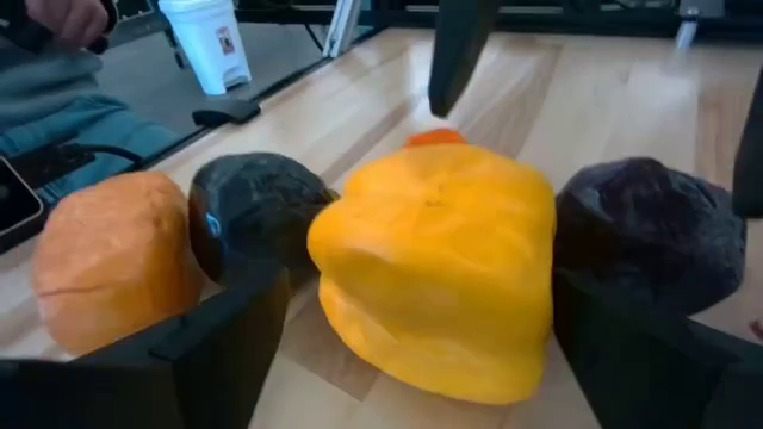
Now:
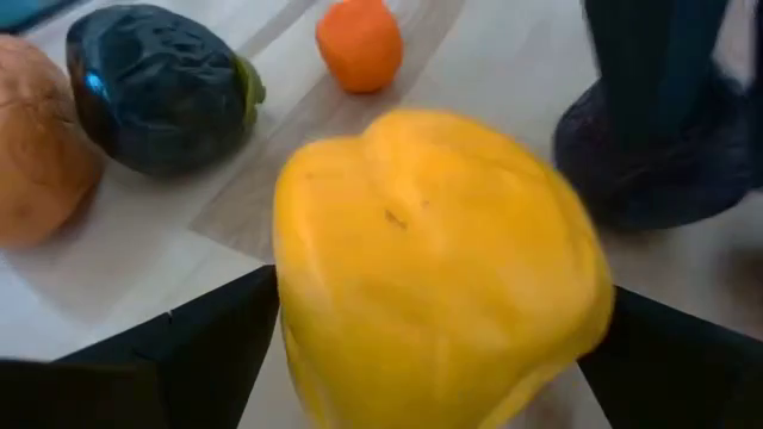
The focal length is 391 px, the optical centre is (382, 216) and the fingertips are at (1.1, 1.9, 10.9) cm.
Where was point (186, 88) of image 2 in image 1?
[287, 224]
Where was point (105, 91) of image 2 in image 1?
[220, 230]
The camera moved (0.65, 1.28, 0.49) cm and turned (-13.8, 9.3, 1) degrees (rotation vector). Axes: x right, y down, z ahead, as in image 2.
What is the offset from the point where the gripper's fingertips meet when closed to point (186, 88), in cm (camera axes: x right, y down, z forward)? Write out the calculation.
Same point in image 1: (287, 224)
Lens distortion: small
Without the rotation = (287, 224) rotated by (13.8, -9.3, -1) degrees = (212, 128)
Parallax in y = 128 - 88 = 40 px
Pixels from centre = 128 - 216 = -88 px
Depth = (focal length · move down - pixels from centre · move ahead) / parallax = (391 · 1.28 - (-88) · 0.49) / 40 = (500.48 - (-43.12)) / 40 = 543.6 / 40 = 13.6 cm
Right of the camera = (x - centre x) · depth / focal length = (186 - 382) · 13.6 / 391 = -6.8 cm
Down from the camera = (y - centre y) · depth / focal length = (88 - 216) · 13.6 / 391 = -4.5 cm
Offset = (right, down, depth) - fingertips = (-6.8, -4.5, 13.6) - (1.1, 1.9, 10.9) = (-7.9, -6.4, 2.7) cm
If I closed now, would that point be between the fingertips? no
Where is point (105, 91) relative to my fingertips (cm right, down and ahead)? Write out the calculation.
Same point in image 1: (220, 230)
Lens distortion: small
Without the rotation = (220, 230) rotated by (13.8, -9.3, -1) degrees = (134, 135)
Parallax in y = 135 - 91 = 44 px
Pixels from centre = 135 - 216 = -81 px
Depth = (focal length · move down - pixels from centre · move ahead) / parallax = (391 · 1.28 - (-81) · 0.49) / 44 = (500.48 - (-39.69)) / 44 = 540.17 / 44 = 12.3 cm
Right of the camera = (x - centre x) · depth / focal length = (105 - 382) · 12.3 / 391 = -8.7 cm
Down from the camera = (y - centre y) · depth / focal length = (91 - 216) · 12.3 / 391 = -3.9 cm
Offset = (right, down, depth) - fingertips = (-8.7, -3.9, 12.3) - (1.1, 1.9, 10.9) = (-9.8, -5.8, 1.4) cm
If I closed now, would that point be between the fingertips? no
